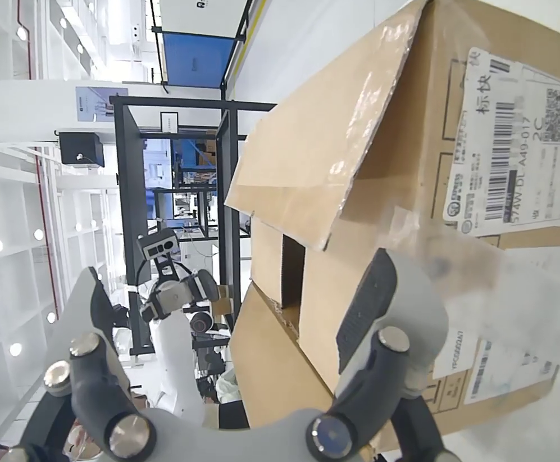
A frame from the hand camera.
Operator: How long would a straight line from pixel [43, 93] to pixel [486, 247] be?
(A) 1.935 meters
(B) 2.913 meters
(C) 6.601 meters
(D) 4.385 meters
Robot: D
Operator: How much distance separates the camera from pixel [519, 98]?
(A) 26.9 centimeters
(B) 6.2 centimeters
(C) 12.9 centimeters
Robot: C
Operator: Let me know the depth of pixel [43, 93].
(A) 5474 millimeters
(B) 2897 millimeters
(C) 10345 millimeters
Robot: B
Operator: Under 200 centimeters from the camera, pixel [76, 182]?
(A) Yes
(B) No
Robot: B
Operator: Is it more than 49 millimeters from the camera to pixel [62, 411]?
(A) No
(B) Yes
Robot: B
